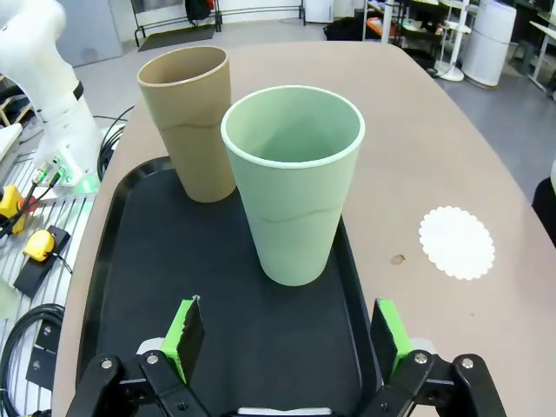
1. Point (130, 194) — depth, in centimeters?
~37.7 cm
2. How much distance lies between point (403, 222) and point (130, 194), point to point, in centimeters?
~32.3 cm
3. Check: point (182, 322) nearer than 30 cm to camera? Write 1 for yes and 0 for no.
1
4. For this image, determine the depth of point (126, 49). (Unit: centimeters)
~297.9 cm
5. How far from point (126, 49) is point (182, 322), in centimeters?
~380.9 cm
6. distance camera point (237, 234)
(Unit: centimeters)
~31.3 cm
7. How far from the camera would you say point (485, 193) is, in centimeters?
~30.3 cm
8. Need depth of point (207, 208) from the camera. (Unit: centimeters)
~34.0 cm
